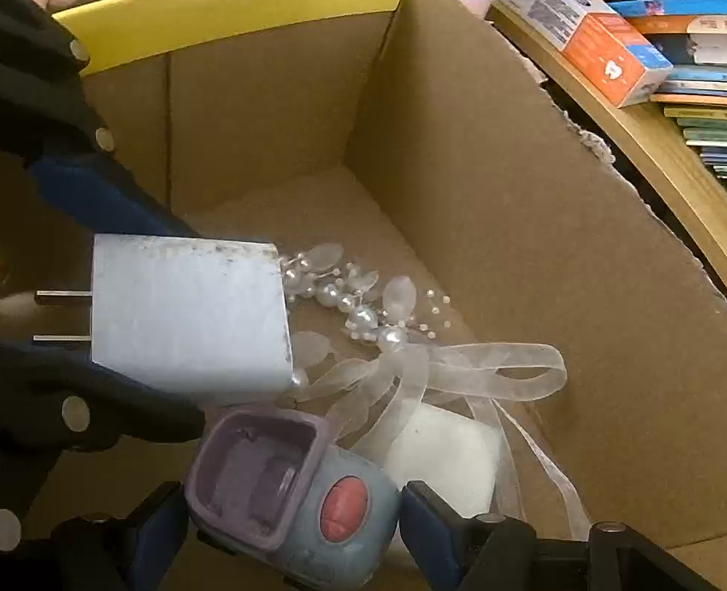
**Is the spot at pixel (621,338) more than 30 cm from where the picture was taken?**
no

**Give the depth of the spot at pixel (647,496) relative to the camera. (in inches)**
Depth: 6.9 in.

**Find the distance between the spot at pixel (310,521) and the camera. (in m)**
Its depth is about 0.117 m.

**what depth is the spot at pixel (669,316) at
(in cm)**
Somewhere near 15.5 cm.

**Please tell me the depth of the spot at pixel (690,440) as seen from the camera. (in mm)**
About 157 mm.

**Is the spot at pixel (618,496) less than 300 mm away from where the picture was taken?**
yes

